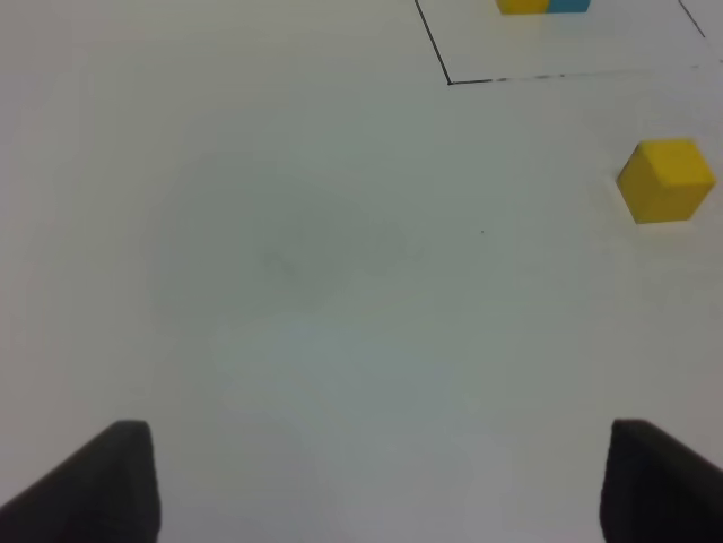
how far r the fingers from the yellow block located at (x=667, y=178)
(a) 20.9 cm
(b) 37.4 cm
b
